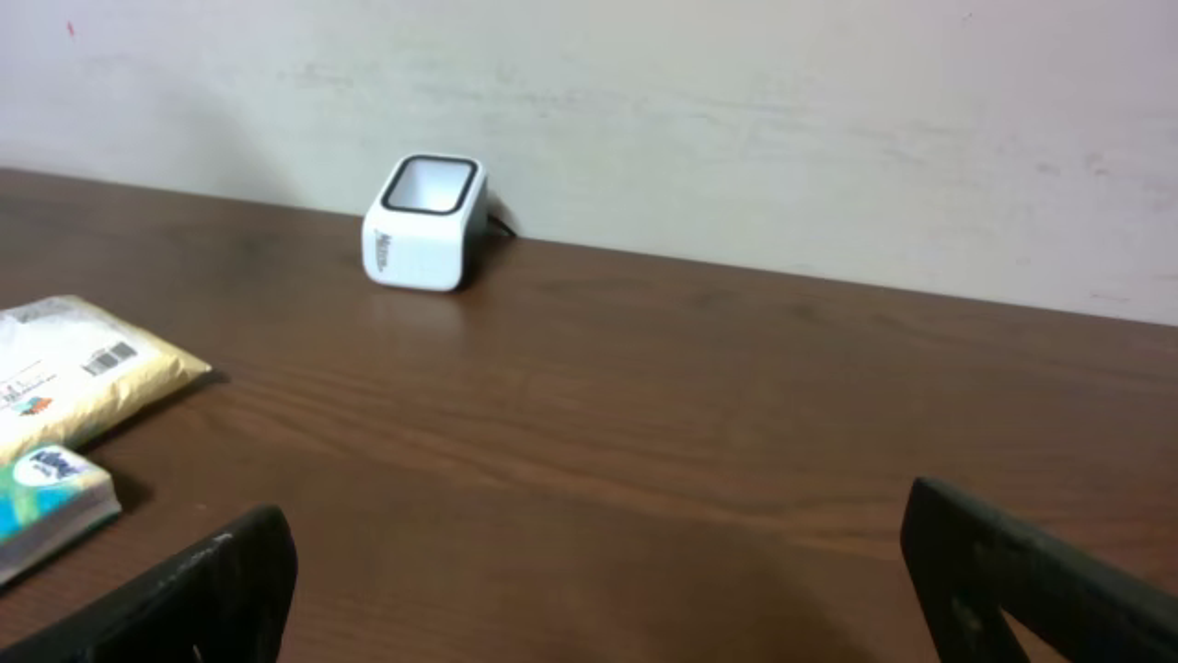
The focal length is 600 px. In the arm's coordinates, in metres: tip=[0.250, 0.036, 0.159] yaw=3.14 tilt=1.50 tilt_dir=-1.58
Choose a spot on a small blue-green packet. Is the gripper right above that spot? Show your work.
Small blue-green packet: at (59, 498)
Where the gripper would land: below the image
Error right in the image ≈ -0.227 m
Error up in the image ≈ 0.130 m
Image right, in the arm's axes = (cos(yaw), sin(yaw)) = (cos(3.14), sin(3.14)) = (-1.000, 0.002)
Image up, in the arm's axes = (-sin(yaw), cos(yaw)) = (-0.002, -1.000)
Move = error right · image right + error up · image up = -0.227 · (-1.000, 0.002) + 0.130 · (-0.002, -1.000) = (0.227, -0.130) m
Goal = tip + move = (0.250, 0.036) + (0.227, -0.130) = (0.477, -0.094) m
Length of the move = √(0.227² + (-0.130)²) = 0.262 m
Lined up (within 0.02 m)? 0.262 ≥ 0.02, so no
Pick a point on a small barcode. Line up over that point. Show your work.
Small barcode: at (120, 352)
Where the gripper would land: below the image
Error right in the image ≈ -0.267 m
Error up in the image ≈ 0.233 m
Image right, in the arm's axes = (cos(yaw), sin(yaw)) = (cos(3.14), sin(3.14)) = (-1.000, 0.002)
Image up, in the arm's axes = (-sin(yaw), cos(yaw)) = (-0.002, -1.000)
Move = error right · image right + error up · image up = -0.267 · (-1.000, 0.002) + 0.233 · (-0.002, -1.000) = (0.267, -0.234) m
Goal = tip + move = (0.250, 0.036) + (0.267, -0.234) = (0.517, -0.198) m
Length of the move = √(0.267² + (-0.234)²) = 0.355 m
Lined up to begin with (within 0.02 m)? 0.355 ≥ 0.02, so no
